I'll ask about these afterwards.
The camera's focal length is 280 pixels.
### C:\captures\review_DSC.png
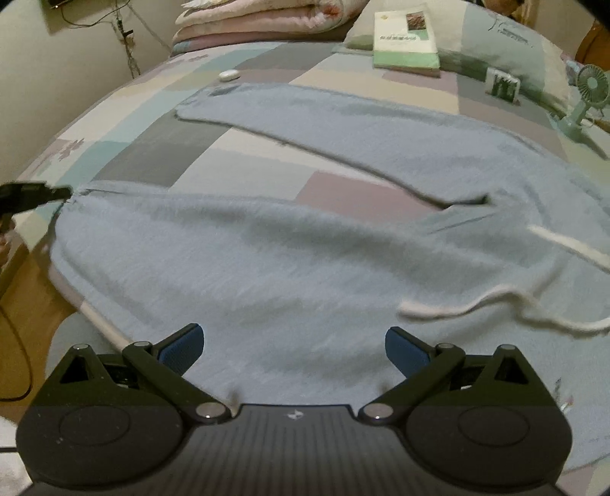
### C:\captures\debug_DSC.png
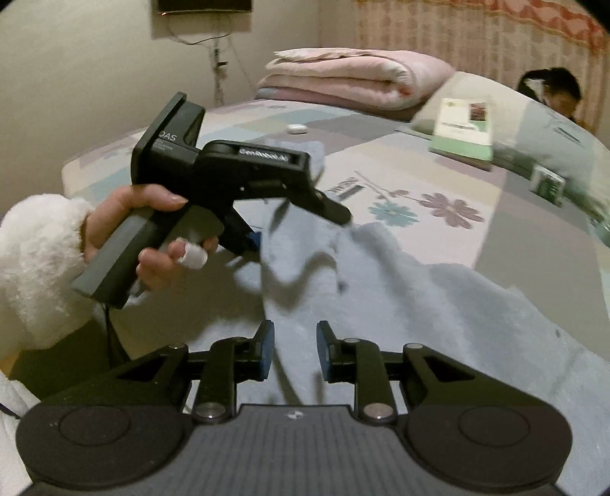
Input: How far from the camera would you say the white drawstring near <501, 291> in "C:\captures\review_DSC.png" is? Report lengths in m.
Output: 0.196
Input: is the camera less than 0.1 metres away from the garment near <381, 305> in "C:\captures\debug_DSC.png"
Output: No.
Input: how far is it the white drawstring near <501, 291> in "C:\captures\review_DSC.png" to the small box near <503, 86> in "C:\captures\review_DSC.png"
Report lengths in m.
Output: 0.554
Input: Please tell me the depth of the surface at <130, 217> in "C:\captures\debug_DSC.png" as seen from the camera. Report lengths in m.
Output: 0.190
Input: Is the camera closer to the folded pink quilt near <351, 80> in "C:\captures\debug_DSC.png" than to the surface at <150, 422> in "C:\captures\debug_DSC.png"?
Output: No.
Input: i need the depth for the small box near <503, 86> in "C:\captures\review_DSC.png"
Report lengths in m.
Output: 0.417
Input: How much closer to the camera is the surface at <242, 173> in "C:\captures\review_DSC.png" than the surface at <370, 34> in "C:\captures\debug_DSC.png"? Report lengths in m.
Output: 1.589
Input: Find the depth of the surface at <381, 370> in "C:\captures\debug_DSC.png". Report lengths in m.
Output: 0.075
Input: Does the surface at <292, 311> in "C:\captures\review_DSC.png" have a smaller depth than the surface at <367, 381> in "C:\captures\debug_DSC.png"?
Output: No.
